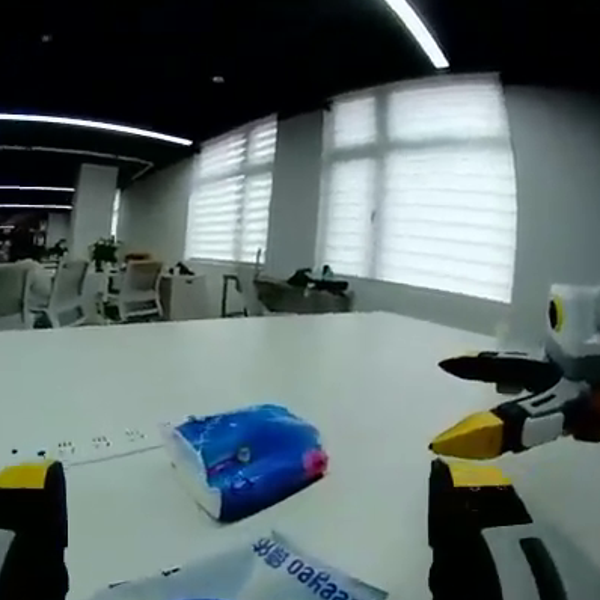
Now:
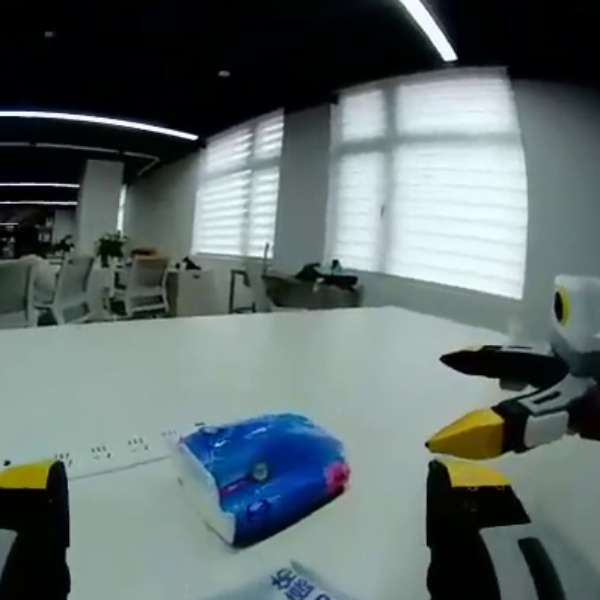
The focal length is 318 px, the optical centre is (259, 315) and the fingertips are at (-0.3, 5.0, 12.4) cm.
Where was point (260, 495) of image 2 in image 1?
[243, 475]
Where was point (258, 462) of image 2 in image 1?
[242, 445]
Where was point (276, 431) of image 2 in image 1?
[257, 420]
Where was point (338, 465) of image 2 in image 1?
[316, 451]
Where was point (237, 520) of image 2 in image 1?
[222, 494]
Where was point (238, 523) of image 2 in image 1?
[224, 497]
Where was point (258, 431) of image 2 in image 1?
[242, 420]
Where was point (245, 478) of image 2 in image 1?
[231, 459]
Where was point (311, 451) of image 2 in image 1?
[288, 437]
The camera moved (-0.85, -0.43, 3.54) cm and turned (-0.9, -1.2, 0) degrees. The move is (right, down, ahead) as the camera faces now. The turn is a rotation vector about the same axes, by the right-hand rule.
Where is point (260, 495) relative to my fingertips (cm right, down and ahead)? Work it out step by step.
Same point in image 1: (243, 475)
Lens distortion: too large to triangulate
Depth ≈ 20.9 cm
Right of the camera ≈ 0.1 cm
Down from the camera ≈ 13.3 cm
Offset = (right, down, depth) − fingertips = (0.1, 13.3, 20.9) − (-0.3, 5.0, 12.4) = (0.4, 8.3, 8.5) cm
Would the fingertips close on that exact spot? no
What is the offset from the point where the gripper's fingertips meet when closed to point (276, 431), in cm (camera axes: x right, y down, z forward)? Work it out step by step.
Same point in image 1: (257, 420)
Lens distortion: too large to triangulate
Depth ≈ 26.0 cm
Right of the camera ≈ 1.5 cm
Down from the camera ≈ 10.0 cm
Offset = (right, down, depth) − fingertips = (1.5, 10.0, 26.0) − (-0.3, 5.0, 12.4) = (1.8, 5.0, 13.6) cm
Would the fingertips close on that exact spot? no
